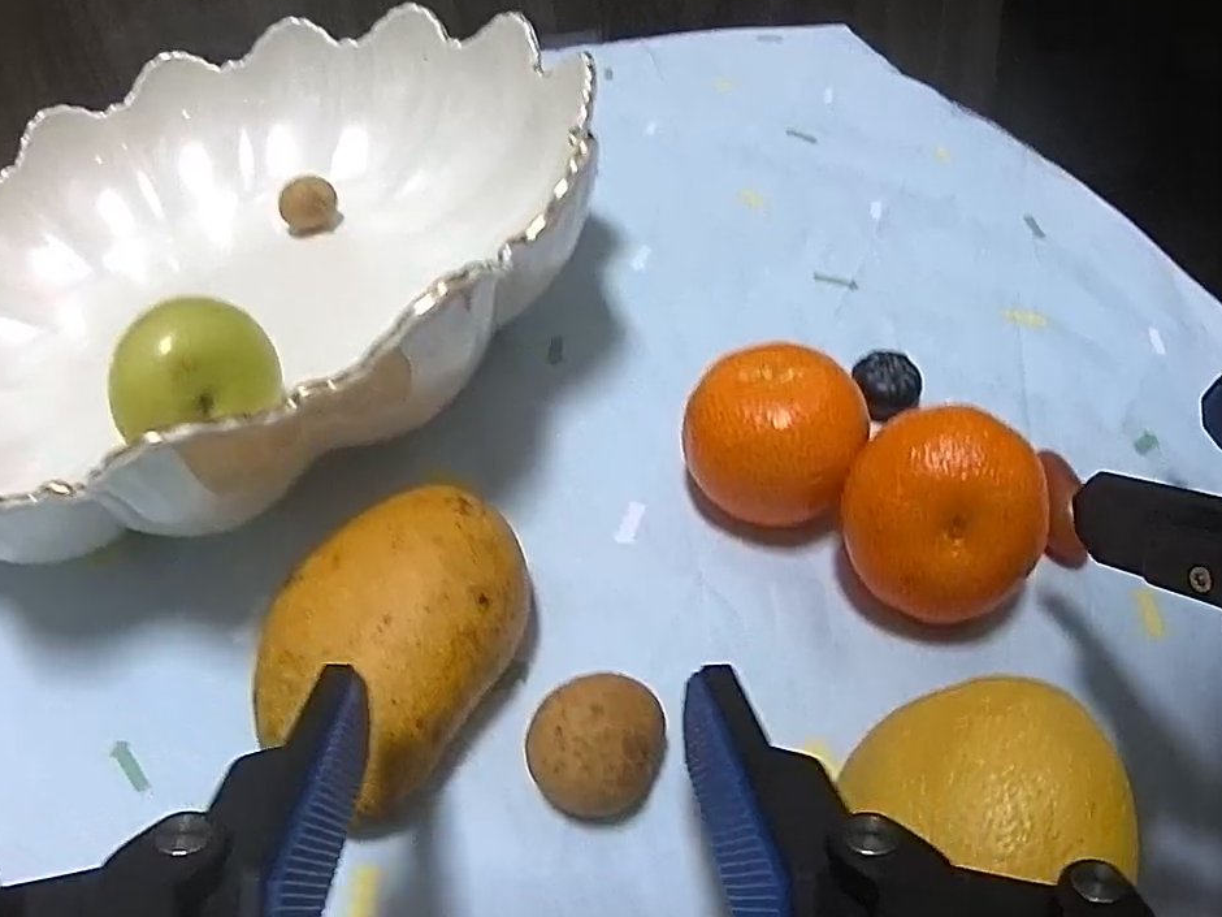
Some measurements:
How far from the green fruit @ (191, 362) is the small brown round fruit @ (596, 736) (millimetres)?
Answer: 131 millimeters.
gripper aperture needed for the small brown round fruit @ (596, 736) (millimetres)?
Answer: 26 millimeters.
Okay, the small brown round fruit @ (596, 736) versus the green fruit @ (191, 362): which one's closer to the camera?
Answer: The small brown round fruit.
